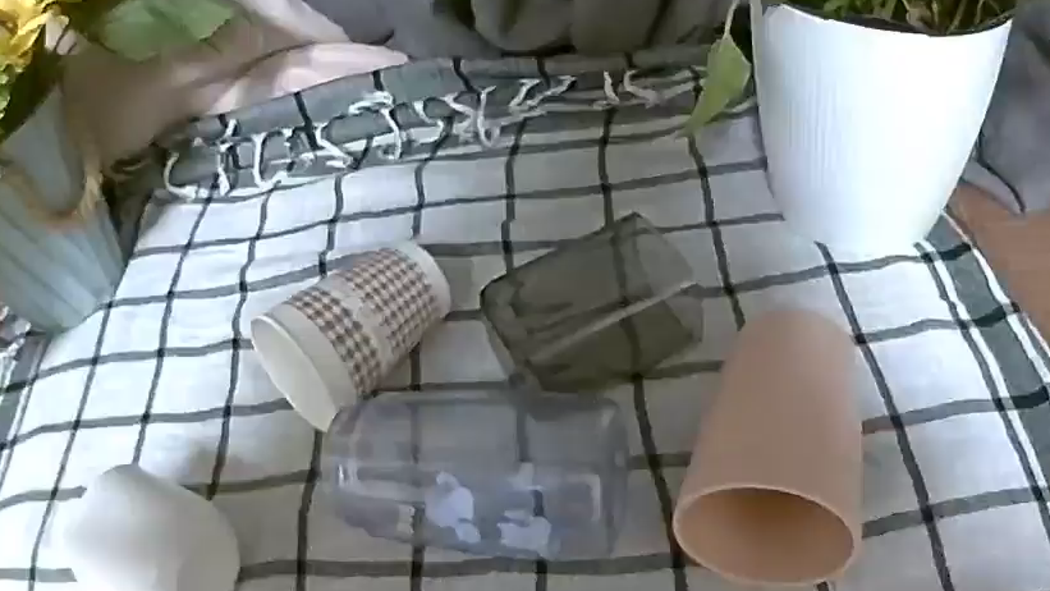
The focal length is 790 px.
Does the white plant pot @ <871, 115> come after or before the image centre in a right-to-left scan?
Before
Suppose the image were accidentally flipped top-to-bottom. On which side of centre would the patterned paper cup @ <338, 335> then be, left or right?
Left
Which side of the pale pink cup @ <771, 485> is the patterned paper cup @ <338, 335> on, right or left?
Left
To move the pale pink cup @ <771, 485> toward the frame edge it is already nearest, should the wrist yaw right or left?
Left
